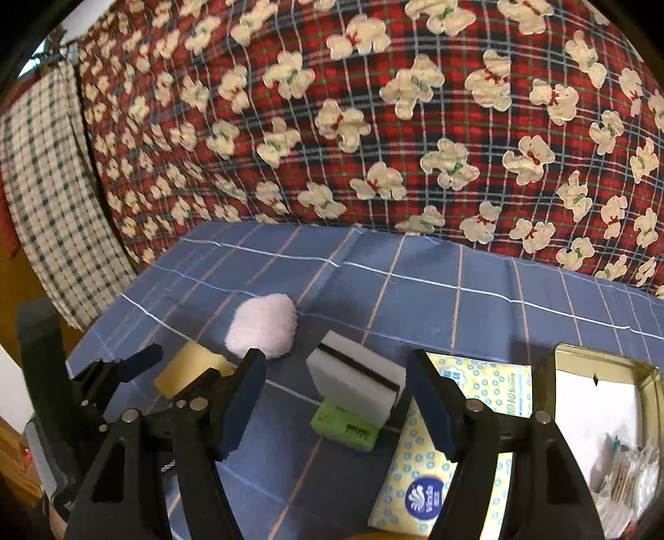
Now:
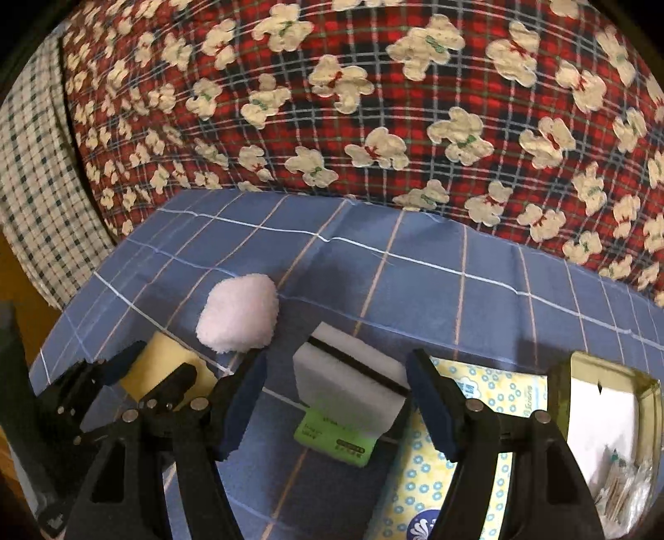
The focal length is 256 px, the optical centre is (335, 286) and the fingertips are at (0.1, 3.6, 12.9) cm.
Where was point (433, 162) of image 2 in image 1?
[428, 190]
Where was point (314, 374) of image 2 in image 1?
[326, 375]
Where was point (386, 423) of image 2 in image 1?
[385, 413]
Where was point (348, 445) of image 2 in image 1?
[356, 429]
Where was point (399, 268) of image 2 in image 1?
[401, 286]
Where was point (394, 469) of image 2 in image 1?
[396, 452]
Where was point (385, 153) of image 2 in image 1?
[385, 185]
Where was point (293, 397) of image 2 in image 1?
[310, 394]
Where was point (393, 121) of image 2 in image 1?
[389, 157]
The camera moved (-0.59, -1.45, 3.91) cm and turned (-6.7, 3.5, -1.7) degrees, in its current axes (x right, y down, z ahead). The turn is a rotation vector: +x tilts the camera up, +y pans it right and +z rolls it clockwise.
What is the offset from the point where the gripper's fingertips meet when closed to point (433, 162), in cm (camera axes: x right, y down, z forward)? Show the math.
Same point in image 1: (428, 190)
Lens distortion: too large to triangulate
Depth by eye ≈ 26.0 cm
Right of the camera ≈ 11.7 cm
Down from the camera ≈ -14.6 cm
Offset = (right, down, depth) - fingertips = (11.7, -14.6, 26.0) - (0.1, 3.6, 12.9) = (11.6, -18.2, 13.1) cm
Would the fingertips close on that exact spot? no
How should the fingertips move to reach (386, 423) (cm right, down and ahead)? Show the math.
Same point in image 1: (385, 413)
Lens distortion: too large to triangulate
Depth by eye ≈ 11.2 cm
Right of the camera ≈ 2.5 cm
Down from the camera ≈ 6.8 cm
Offset = (right, down, depth) - fingertips = (2.5, 6.8, 11.2) - (0.1, 3.6, 12.9) = (2.4, 3.2, -1.7) cm
Would the fingertips close on that exact spot? no
